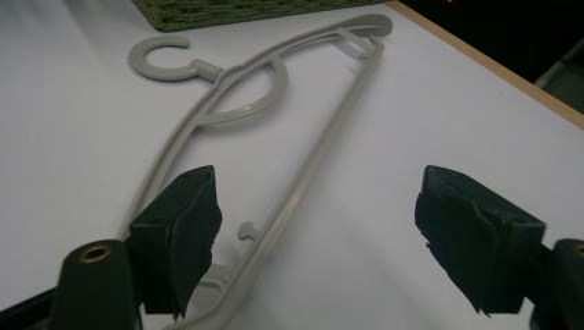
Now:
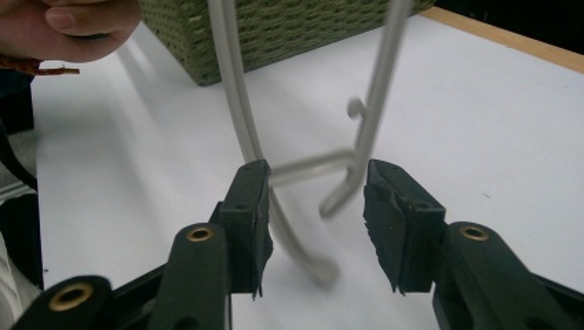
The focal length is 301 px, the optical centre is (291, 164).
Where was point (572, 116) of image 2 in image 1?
[505, 119]
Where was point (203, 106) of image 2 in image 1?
[162, 54]
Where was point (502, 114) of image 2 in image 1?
[454, 109]
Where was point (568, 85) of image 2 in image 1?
[502, 93]
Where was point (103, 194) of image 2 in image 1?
[33, 139]
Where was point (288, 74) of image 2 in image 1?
[259, 37]
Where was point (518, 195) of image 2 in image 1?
hidden
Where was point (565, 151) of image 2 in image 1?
[500, 148]
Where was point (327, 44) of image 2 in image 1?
[298, 14]
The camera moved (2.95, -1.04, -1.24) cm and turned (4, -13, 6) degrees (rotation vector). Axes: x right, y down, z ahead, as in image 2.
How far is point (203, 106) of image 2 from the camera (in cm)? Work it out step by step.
In image 1: (162, 54)
Lens distortion: small
Corrected for the turn = (162, 54) rotated by (-4, 13, -6) degrees = (230, 93)
Disparity in x = 230 - 203 = 27 px
Pixels from centre = 230 - 291 = -61 px
Depth = (focal length × move right - pixels from centre × move ahead) / disparity = (301 × 2.95 - (-61) × (-1.24)) / 27 = (887.95 - 75.64) / 27 = 812.31 / 27 = 30.1 cm
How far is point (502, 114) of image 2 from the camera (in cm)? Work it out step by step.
In image 1: (454, 109)
Lens distortion: small
Corrected for the turn = (454, 109) rotated by (-4, 13, -6) degrees = (546, 100)
Disparity in x = 546 - 502 = 44 px
Pixels from centre = 546 - 291 = 255 px
Depth = (focal length × move right - pixels from centre × move ahead) / disparity = (301 × 2.95 - 255 × (-1.24)) / 44 = (887.95 - (-316.2)) / 44 = 1204.15 / 44 = 27.4 cm
